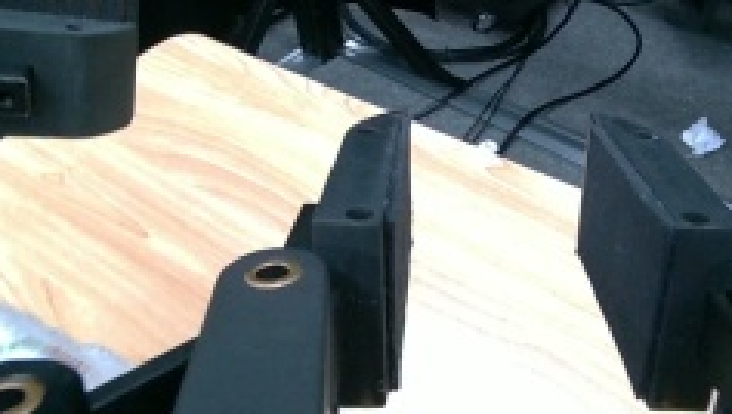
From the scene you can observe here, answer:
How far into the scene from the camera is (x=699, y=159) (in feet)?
4.204

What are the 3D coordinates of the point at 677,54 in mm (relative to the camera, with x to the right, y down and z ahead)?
(760, -371, 1534)

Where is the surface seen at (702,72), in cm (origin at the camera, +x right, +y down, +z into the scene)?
(78.8, -31.3, 147.1)

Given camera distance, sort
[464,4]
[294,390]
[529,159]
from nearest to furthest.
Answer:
[294,390] → [529,159] → [464,4]

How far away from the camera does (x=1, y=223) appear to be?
1.550 feet

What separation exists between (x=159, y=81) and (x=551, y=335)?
38.4cm

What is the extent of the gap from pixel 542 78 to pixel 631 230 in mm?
1527

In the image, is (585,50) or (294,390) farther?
(585,50)

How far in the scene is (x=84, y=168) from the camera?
502 mm

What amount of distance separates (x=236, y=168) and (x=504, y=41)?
1257 millimetres

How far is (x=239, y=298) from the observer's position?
71 mm

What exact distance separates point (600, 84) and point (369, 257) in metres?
1.537

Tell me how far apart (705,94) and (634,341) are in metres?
1.541

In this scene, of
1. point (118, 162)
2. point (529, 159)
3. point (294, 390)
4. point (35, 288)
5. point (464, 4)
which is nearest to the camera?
point (294, 390)

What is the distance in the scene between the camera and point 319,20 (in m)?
1.507

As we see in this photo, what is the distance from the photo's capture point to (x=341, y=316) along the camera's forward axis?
8.2cm

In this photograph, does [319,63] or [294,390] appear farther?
[319,63]

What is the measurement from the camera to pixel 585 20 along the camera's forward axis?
1.691 metres

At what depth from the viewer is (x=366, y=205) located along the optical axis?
0.266 feet

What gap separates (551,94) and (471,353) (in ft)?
4.044

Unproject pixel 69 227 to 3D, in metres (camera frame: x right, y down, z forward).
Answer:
(-0.191, 0.012, 0.463)

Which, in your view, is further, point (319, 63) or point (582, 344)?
point (319, 63)

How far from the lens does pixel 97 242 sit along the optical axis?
1.474ft
